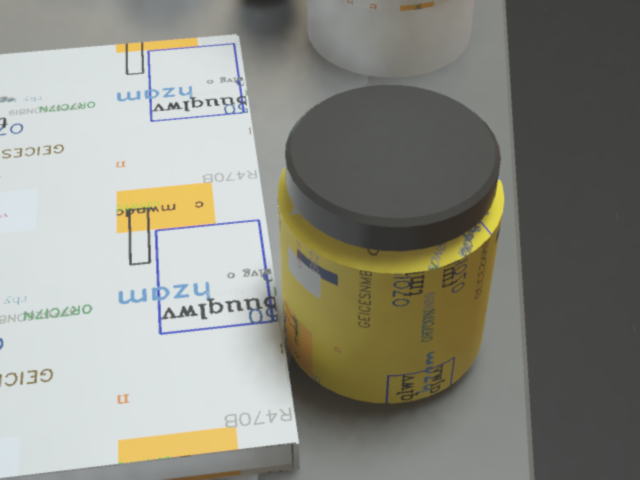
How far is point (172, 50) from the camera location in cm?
53.1

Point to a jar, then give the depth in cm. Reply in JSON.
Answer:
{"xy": [388, 240], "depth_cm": 33.6}

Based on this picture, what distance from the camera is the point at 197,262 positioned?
428mm

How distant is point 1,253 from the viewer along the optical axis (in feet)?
1.42

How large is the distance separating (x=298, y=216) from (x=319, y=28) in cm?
21.6

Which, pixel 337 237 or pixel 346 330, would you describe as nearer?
pixel 337 237

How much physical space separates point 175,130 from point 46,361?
0.454 ft

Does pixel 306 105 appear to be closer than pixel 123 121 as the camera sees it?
No

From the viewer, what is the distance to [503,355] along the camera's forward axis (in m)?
0.42

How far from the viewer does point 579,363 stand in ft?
4.26

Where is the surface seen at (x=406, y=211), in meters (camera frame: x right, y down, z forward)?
(0.027, -0.009, 0.333)

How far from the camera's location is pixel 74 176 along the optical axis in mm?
465

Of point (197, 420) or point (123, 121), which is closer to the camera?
point (197, 420)

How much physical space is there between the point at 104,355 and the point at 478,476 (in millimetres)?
144

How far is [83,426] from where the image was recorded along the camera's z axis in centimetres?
37.3

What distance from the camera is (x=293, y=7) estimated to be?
588 mm

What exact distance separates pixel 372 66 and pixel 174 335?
0.666 feet

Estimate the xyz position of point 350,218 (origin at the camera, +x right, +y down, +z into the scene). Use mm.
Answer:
(10, -7, 334)
